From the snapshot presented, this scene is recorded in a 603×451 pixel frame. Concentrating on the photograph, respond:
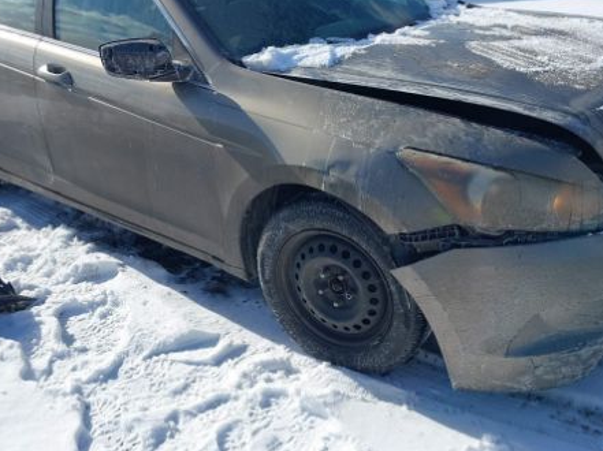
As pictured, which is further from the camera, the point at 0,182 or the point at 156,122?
the point at 0,182

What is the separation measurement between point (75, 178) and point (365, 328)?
1.83 m

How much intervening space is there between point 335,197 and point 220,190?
617 mm

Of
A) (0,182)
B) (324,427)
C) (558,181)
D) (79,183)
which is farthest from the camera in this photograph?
(0,182)

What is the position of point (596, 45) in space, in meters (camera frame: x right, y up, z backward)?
(1.27, 0.78, -3.21)

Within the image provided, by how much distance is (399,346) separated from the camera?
2.88 metres

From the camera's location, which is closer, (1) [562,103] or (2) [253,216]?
(1) [562,103]

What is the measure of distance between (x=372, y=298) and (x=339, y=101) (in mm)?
752

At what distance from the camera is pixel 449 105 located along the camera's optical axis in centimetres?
269

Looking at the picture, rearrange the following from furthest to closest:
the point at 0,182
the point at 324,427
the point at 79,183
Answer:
the point at 0,182, the point at 79,183, the point at 324,427

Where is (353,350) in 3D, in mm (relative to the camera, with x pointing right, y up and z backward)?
(208, -499, -3055)

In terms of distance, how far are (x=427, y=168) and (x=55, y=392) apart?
178 centimetres

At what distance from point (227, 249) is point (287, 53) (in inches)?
34.4

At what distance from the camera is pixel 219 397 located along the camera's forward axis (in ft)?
9.99

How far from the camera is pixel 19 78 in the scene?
4.04 m

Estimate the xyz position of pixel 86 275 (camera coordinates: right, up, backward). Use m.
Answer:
(-1.13, -0.26, -4.06)

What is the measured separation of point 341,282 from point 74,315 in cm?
147

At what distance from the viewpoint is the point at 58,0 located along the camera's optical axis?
3883 millimetres

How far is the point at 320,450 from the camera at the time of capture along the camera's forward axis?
2737 mm

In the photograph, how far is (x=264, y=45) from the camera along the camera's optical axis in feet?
10.7

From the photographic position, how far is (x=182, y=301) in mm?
3754

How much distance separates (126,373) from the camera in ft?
10.7

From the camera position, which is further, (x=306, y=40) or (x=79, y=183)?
(x=79, y=183)
